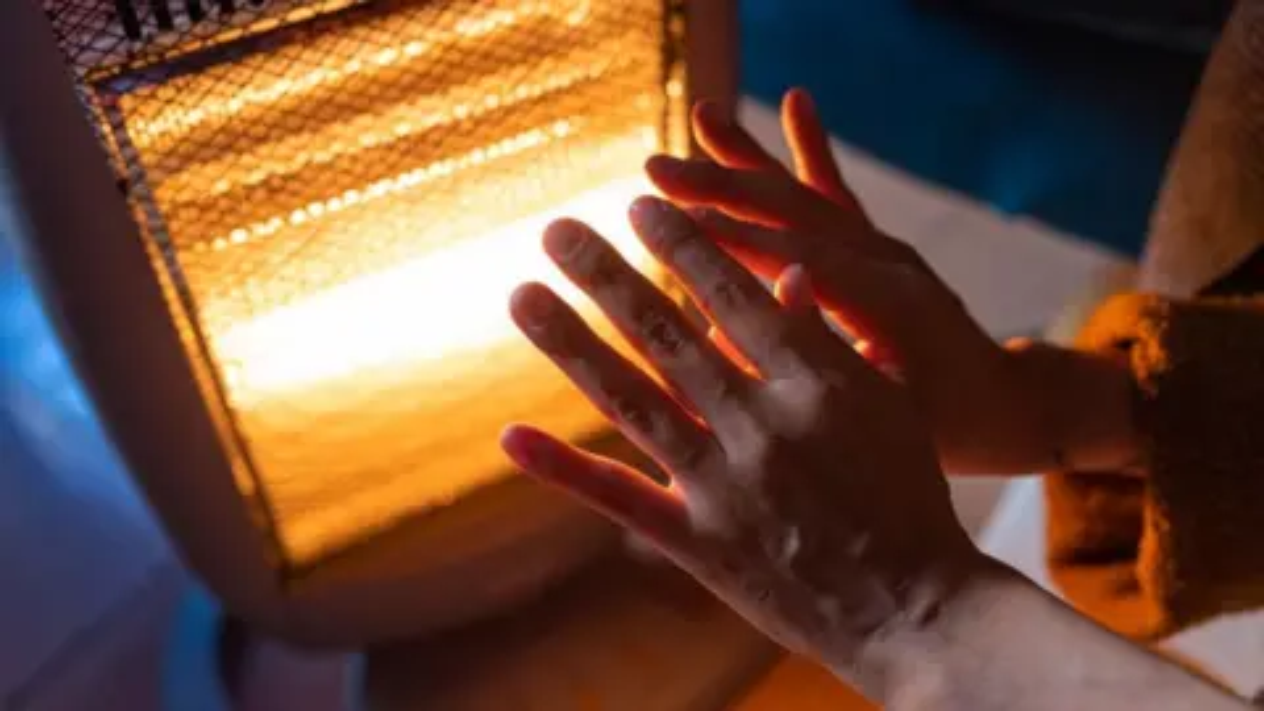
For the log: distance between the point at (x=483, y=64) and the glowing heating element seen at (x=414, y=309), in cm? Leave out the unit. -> 11.7
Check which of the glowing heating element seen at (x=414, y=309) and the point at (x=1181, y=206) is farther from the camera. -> point at (x=1181, y=206)
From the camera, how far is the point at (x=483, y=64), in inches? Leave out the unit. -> 35.1
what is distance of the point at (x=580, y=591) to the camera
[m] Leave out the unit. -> 1.061
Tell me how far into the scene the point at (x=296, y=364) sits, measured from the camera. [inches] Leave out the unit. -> 35.7
